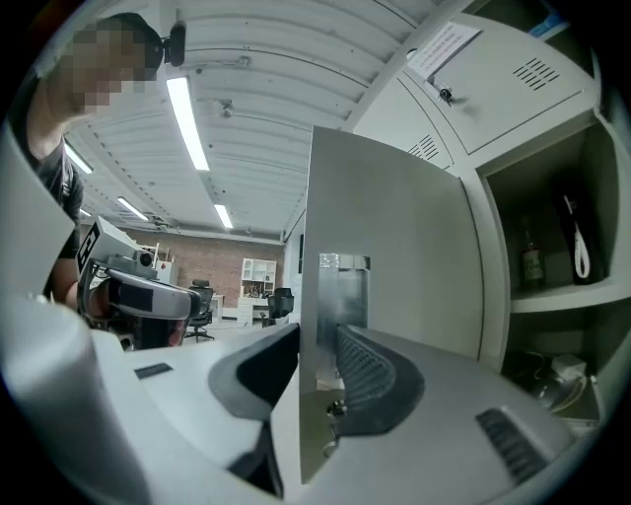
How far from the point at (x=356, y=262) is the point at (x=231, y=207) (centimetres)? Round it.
Somewhere around 391 centimetres.
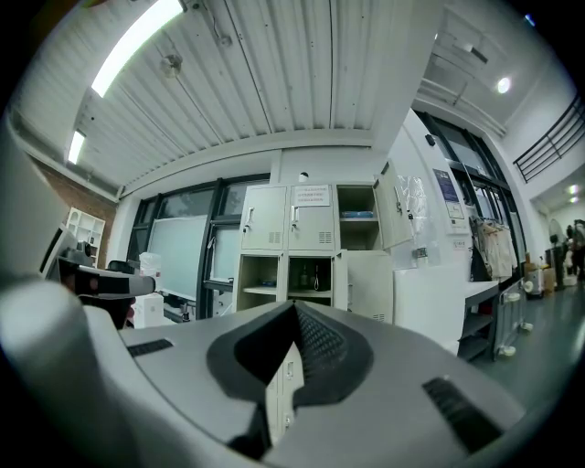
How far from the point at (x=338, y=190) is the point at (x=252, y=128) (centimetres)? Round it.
Somewhere around 143 centimetres.
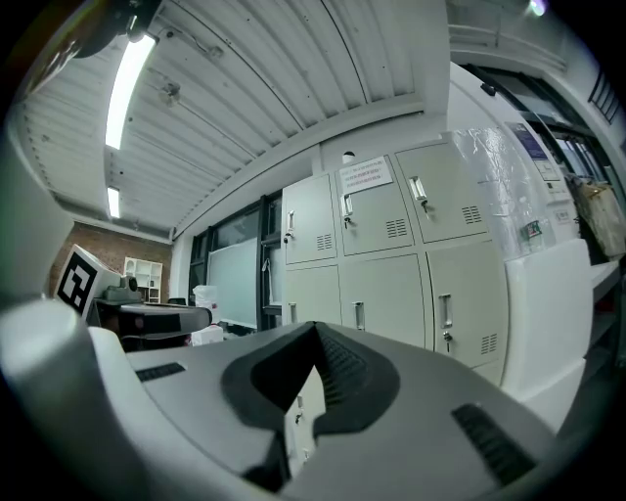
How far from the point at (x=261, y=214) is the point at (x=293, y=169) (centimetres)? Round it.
Somewhere around 74 centimetres.
